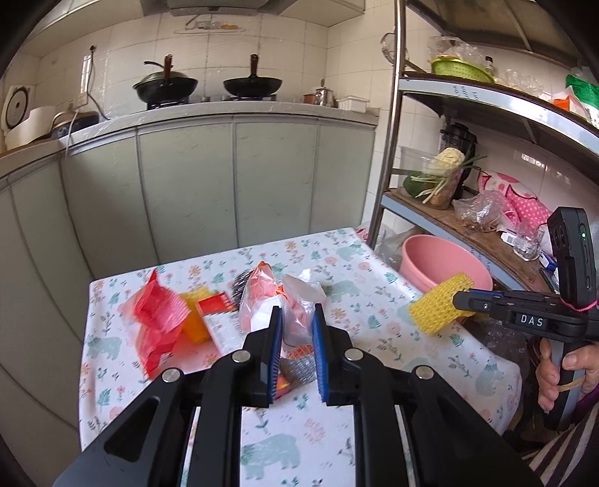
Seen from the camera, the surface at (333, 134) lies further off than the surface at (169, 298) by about 762 mm.
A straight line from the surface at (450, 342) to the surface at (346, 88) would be 1507 mm long.
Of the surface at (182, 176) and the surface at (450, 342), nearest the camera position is the surface at (450, 342).
